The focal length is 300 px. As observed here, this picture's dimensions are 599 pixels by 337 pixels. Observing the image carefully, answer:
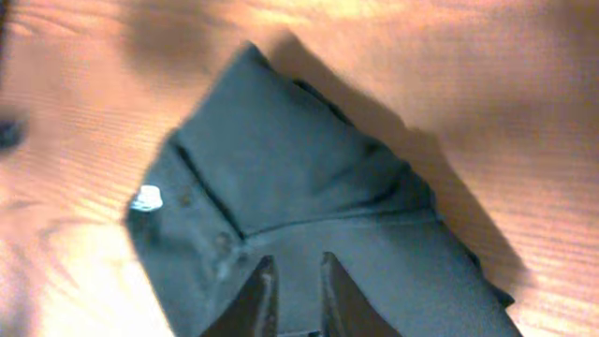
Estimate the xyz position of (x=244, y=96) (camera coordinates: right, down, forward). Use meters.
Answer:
(-0.031, -0.042, 0.180)

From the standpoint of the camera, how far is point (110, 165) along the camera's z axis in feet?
0.928

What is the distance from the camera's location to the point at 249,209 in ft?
0.587

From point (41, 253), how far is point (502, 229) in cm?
41.2

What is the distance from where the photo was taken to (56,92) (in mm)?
320

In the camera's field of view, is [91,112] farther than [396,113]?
Yes

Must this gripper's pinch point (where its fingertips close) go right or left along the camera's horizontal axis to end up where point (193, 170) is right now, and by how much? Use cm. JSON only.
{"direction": "left", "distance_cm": 6.7}

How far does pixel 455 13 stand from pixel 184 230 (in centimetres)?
21.8

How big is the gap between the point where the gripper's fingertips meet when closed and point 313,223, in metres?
0.070

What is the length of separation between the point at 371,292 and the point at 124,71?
0.283 metres

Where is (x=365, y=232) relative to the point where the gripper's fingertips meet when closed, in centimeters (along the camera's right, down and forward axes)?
(3.5, -0.2, 5.7)

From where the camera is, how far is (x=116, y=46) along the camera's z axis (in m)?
0.289

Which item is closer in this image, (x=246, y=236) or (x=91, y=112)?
(x=246, y=236)

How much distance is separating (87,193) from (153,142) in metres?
0.096

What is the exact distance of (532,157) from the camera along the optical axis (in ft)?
0.532

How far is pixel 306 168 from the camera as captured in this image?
0.163 metres

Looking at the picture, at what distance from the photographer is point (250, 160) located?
0.583 ft

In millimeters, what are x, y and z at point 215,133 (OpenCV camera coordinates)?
(-50, -21, 188)

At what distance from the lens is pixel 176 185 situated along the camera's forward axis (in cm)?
20.4

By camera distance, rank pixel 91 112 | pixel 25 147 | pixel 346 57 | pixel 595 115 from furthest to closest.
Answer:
1. pixel 25 147
2. pixel 91 112
3. pixel 346 57
4. pixel 595 115

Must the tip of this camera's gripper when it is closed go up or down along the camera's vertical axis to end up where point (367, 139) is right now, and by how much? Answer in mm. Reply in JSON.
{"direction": "up", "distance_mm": 49}

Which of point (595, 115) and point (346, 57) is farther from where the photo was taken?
point (346, 57)

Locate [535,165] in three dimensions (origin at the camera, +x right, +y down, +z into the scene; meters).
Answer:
(0.128, -0.001, 0.161)

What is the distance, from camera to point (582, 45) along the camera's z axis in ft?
0.515

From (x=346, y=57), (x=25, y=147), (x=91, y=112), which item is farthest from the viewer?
(x=25, y=147)

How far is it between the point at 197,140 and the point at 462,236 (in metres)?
0.169

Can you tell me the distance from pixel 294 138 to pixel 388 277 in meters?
0.085
